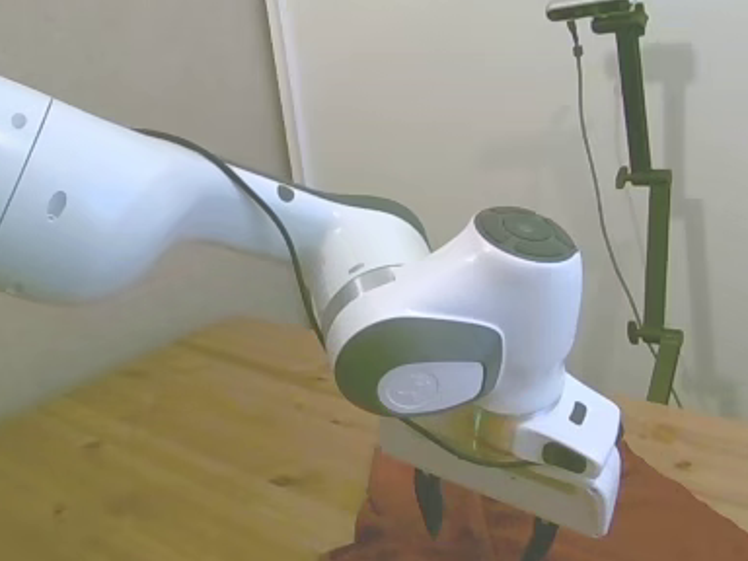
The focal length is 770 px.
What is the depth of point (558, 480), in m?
0.582
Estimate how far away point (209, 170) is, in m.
0.496
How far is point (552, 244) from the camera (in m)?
0.489
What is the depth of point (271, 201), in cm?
54.0
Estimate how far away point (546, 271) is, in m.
0.483
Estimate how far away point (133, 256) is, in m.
0.413
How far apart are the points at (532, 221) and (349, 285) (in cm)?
13.0
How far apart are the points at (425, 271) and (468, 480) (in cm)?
22.4
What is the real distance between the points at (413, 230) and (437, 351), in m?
0.127
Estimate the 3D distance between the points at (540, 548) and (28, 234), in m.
0.485
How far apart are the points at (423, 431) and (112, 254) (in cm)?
33.0
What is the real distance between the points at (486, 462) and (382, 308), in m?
0.201
